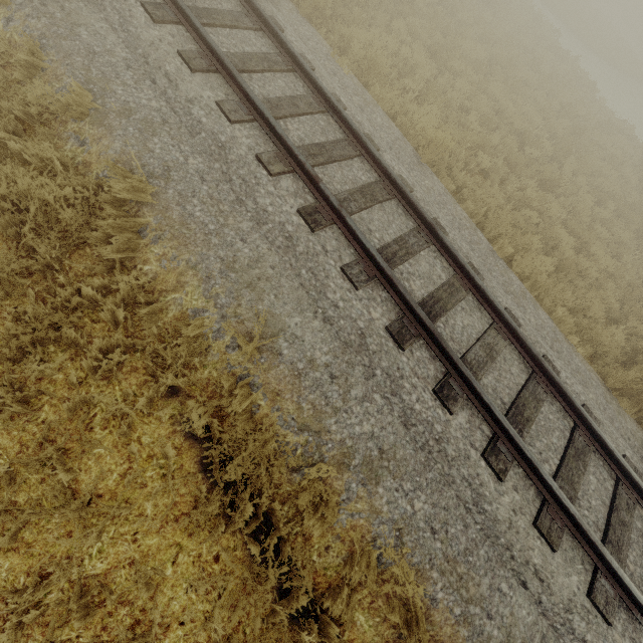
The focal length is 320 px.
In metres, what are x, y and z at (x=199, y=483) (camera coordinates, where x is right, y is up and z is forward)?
(-1.25, -1.66, 3.28)

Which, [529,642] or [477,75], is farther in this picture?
[477,75]

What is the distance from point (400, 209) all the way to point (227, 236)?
9.83ft

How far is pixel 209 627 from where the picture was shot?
2.88m

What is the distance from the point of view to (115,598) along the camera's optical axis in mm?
2580

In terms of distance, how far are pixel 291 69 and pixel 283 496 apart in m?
6.71

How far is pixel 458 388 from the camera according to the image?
4.24 m

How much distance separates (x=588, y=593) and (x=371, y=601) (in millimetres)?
2748

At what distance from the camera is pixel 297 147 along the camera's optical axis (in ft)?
16.0

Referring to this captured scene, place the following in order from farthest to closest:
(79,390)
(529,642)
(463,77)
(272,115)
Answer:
(463,77) > (272,115) > (529,642) > (79,390)

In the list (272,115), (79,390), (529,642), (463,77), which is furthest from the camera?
(463,77)

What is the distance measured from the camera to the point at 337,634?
2988 mm

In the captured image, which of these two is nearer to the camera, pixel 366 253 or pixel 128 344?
pixel 128 344

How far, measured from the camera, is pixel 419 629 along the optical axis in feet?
9.90

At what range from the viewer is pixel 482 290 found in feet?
16.8

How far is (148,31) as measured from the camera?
182 inches

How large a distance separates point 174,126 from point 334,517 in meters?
5.12

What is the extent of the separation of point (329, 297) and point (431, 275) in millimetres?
1929

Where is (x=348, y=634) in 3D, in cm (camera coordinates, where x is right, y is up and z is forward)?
(27, -319, 328)

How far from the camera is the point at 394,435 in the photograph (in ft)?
12.5

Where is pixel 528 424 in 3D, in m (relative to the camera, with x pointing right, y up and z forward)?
(2.92, -1.45, 4.53)

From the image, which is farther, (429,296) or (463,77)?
(463,77)
